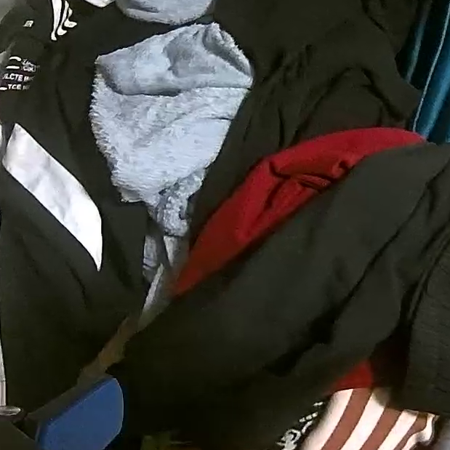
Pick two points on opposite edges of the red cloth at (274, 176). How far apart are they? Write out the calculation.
True span: about 5.4 cm
Edge pixels: (263, 159), (295, 210)
Span in pixels = sqrt((295 - 263)^2 + (210 - 159)^2) = 60 px
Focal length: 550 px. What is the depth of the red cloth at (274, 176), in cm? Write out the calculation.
Depth = focal length * true span / span in pixels = 550 * 5.4 / 60 = 49.5 cm
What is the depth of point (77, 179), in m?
0.463
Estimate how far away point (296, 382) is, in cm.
43.2
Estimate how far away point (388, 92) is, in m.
0.552
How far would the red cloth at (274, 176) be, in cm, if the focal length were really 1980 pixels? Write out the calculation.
Depth = focal length * true span / span in pixels = 1980 * 5.4 / 60 = 178.2 cm
